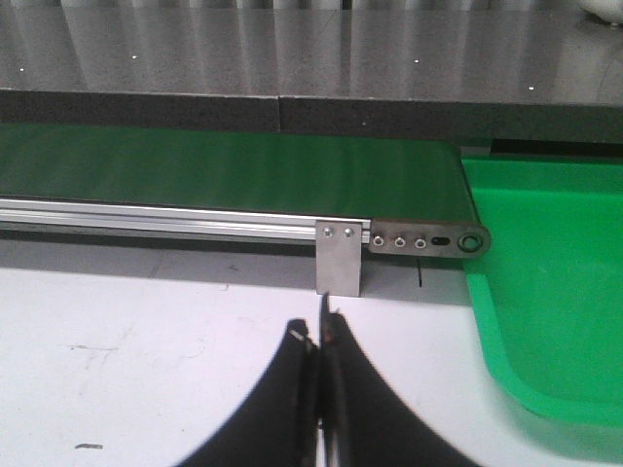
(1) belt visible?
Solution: Yep.
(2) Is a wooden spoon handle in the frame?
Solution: Nope.
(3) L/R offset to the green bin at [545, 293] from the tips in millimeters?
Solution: It's 179 mm right.
